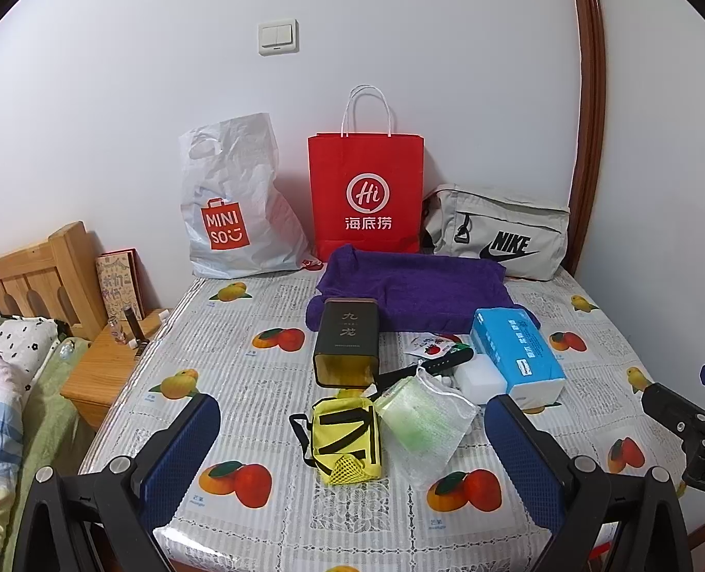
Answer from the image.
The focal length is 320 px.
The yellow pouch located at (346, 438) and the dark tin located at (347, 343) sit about 11.7 cm from each other.
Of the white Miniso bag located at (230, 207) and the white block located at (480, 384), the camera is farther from the white Miniso bag.
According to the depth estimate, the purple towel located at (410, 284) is 61.4 cm from the camera.
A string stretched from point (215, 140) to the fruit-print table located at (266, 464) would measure 49.7 cm.
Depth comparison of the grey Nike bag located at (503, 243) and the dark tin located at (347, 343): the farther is the grey Nike bag.
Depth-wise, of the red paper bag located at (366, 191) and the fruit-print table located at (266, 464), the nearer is the fruit-print table.
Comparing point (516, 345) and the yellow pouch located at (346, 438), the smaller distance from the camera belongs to the yellow pouch located at (346, 438).
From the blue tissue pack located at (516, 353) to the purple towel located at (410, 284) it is 28.2 cm.
